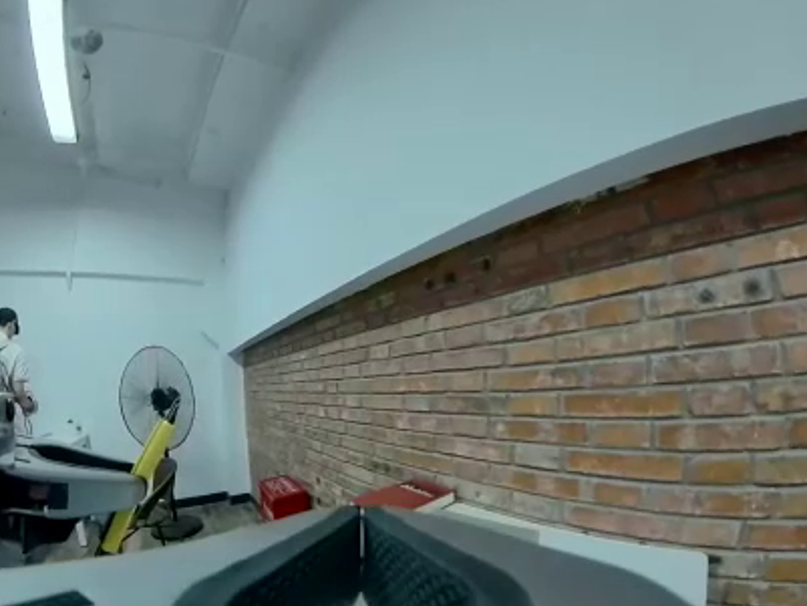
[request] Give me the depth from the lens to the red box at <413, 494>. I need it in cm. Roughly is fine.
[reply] 76
